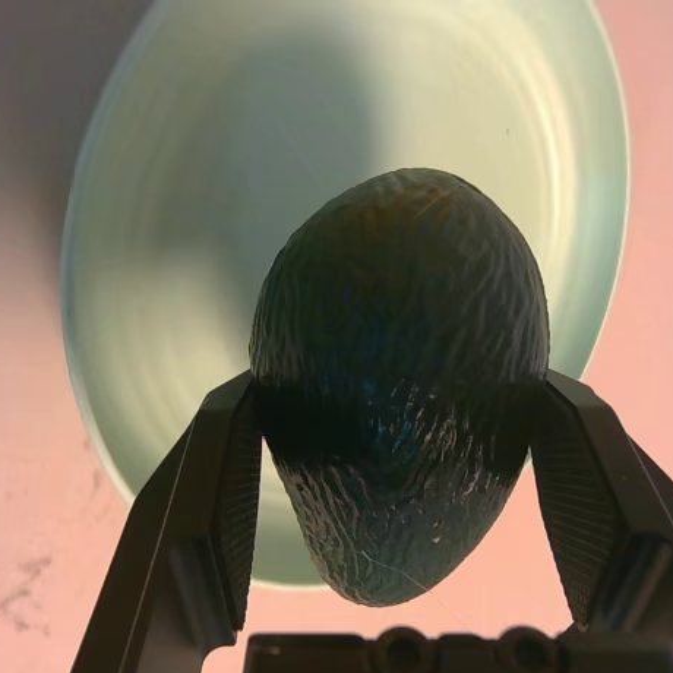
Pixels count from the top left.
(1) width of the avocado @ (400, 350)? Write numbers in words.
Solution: six centimetres
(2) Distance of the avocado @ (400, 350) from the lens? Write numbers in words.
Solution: nine centimetres
